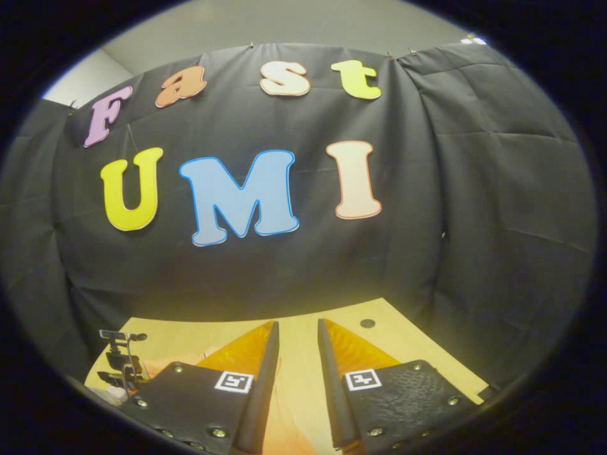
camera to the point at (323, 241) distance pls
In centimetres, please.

From the lens, the point at (323, 241) is about 69.2 cm away.

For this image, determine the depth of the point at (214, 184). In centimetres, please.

The distance between the lens and the point at (214, 184) is 58.9 cm.

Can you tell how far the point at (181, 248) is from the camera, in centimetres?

The point at (181, 248) sits 59.1 cm from the camera.

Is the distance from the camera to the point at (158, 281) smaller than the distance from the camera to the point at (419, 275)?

Yes.

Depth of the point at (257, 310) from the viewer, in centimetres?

From where the picture was taken, the point at (257, 310) is about 68.4 cm away.

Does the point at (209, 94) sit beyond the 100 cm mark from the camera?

No.

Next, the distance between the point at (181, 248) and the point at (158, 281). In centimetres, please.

A string stretched from the point at (181, 248) to the point at (158, 281) would measure 19.5 cm.

